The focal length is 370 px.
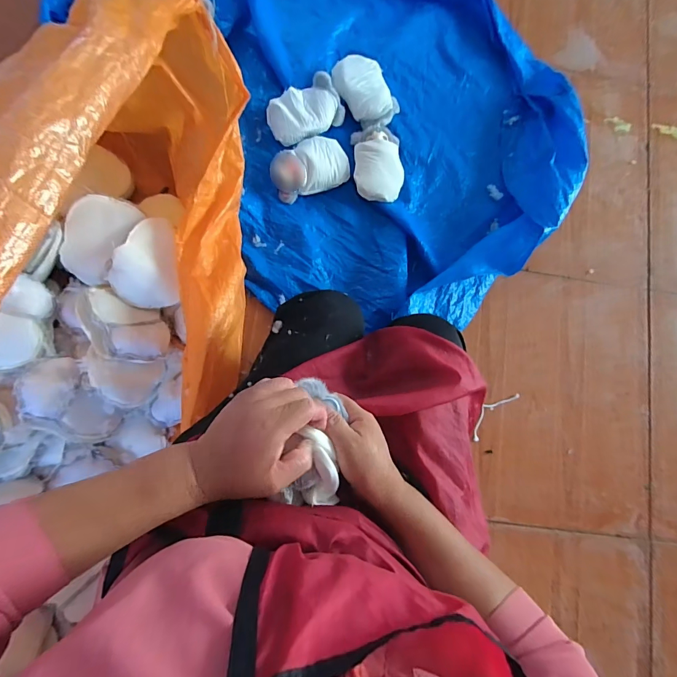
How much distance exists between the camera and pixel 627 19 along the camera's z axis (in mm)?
1037

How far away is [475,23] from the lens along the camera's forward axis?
3.163 feet

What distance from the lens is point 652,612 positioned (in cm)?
82.2

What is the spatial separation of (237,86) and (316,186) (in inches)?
10.10

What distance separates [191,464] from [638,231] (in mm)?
1167

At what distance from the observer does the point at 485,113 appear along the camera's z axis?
97.0 cm

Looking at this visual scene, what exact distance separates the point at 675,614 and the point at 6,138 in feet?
4.667

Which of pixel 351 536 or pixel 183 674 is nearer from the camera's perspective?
pixel 183 674

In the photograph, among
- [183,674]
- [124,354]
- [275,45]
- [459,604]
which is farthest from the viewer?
[275,45]

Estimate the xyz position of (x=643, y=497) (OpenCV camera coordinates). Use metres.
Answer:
(0.708, 0.369, 0.863)

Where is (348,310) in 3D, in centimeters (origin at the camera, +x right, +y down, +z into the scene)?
(1.5, -4.3, 56.7)

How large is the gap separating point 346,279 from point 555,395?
56.8cm

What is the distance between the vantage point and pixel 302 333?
0.519m

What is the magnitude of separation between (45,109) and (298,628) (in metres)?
0.524

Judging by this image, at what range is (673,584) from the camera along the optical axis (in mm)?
831

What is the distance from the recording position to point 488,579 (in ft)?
1.136

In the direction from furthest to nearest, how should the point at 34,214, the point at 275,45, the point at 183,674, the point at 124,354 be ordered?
the point at 275,45
the point at 124,354
the point at 34,214
the point at 183,674

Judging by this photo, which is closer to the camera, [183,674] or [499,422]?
[183,674]

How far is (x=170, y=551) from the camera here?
0.257 metres

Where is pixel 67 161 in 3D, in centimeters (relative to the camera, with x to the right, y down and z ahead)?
(-29.9, -19.6, 41.1)

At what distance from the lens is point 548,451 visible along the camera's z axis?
862mm

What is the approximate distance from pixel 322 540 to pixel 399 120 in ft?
3.195

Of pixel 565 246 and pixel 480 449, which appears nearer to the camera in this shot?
pixel 480 449
